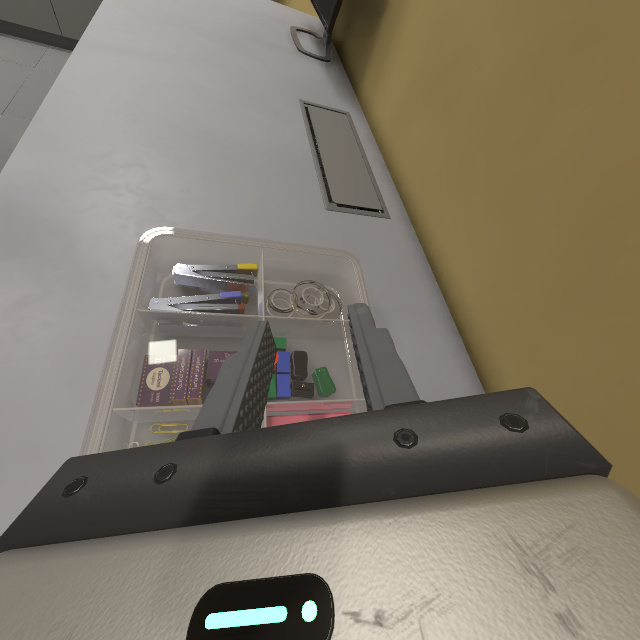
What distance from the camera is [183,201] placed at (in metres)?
0.43

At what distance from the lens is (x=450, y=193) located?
482 millimetres

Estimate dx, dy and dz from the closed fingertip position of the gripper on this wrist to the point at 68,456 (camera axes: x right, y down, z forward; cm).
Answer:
(-21.2, 11.3, 9.3)

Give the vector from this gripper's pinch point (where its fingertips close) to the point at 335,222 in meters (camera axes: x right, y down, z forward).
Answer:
(0.033, -0.178, 0.355)

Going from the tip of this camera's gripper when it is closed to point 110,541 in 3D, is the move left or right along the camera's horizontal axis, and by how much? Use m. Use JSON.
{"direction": "left", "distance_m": 0.032}

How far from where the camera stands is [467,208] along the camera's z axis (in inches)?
17.65

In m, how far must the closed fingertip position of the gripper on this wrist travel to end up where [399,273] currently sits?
0.37

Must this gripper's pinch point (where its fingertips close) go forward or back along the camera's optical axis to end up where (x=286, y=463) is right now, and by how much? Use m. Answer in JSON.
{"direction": "back", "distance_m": 0.096}

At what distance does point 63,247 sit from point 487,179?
56.7 cm

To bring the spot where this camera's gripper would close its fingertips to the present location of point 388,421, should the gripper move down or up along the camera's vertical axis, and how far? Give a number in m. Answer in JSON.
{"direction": "down", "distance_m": 0.017}

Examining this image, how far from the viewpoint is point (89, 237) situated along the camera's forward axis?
35.5cm

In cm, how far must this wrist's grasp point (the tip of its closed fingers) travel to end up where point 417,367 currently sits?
29.2

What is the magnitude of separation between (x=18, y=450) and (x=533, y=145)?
0.62 metres

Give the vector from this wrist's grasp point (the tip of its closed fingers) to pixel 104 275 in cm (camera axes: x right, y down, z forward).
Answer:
(-25.0, -5.7, 18.4)

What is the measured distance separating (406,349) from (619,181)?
27.7 centimetres

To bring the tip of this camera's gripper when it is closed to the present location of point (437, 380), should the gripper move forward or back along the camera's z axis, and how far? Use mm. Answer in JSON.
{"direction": "forward", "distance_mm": 246}

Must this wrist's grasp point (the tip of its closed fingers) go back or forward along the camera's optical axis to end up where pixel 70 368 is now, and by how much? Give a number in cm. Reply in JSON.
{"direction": "forward", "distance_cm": 12.7}

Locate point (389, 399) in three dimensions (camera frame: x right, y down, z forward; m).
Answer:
(0.020, 0.023, 0.082)

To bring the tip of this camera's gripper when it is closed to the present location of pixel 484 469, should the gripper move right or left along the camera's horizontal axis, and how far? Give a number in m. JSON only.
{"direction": "right", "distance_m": 0.033}

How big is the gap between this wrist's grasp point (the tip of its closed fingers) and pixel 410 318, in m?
0.33
